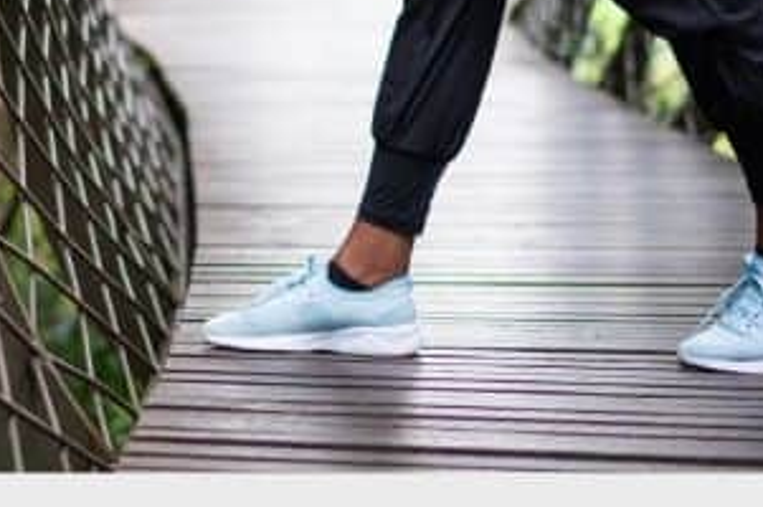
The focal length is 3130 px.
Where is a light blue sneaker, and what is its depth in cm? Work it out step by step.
Location: (323, 318)
Edge pixels: (206, 323), (414, 313)
Size in the image = √((414 - 206)² + (323 - 313)²) = 208 px
Actual size ≈ 25.9 cm
Depth = focal length · actual size / size in the image = 3130 · 25.9 / 208 = 389.7 cm
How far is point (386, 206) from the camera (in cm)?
387.6
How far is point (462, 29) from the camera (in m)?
3.878
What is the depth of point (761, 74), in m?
3.751
